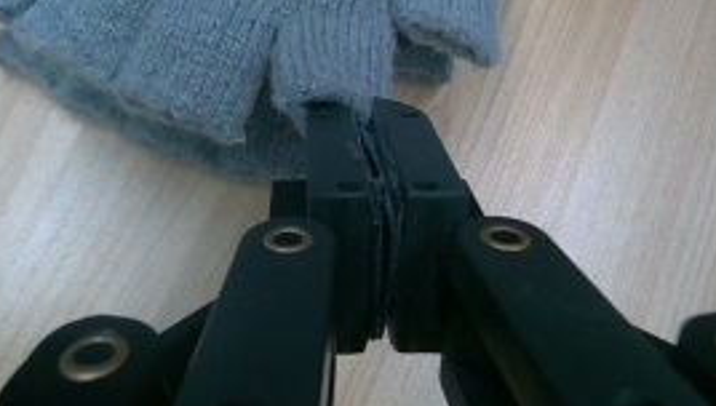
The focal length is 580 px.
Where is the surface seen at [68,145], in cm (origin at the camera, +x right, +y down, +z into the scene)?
(-7.5, -1.5, 14.4)

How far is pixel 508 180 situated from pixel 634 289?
40 millimetres

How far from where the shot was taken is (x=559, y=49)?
0.165m

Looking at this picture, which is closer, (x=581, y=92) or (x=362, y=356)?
(x=362, y=356)

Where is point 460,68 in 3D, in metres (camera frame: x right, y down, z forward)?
(0.028, -0.038, 0.161)

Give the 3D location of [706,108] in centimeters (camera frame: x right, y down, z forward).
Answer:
(9.7, -2.7, 16.5)

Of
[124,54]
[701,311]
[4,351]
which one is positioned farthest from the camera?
[701,311]

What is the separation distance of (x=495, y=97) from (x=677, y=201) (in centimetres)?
5.4

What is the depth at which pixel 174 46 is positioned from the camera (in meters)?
0.098

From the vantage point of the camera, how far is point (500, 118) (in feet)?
0.518

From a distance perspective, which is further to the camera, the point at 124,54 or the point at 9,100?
the point at 9,100

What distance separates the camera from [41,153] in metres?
0.143

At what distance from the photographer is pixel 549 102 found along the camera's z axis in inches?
6.32

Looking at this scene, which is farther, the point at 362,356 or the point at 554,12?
the point at 554,12

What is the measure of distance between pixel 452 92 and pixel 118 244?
95 mm

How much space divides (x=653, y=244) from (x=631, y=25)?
0.211 feet

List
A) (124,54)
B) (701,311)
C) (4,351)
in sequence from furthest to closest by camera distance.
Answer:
(701,311)
(4,351)
(124,54)

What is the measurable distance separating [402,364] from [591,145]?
0.077 meters

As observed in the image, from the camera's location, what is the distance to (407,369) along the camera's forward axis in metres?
0.139

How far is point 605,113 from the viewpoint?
0.161 metres

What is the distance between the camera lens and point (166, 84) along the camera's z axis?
9.7 cm

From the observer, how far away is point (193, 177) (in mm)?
146

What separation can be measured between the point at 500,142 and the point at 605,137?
29 mm
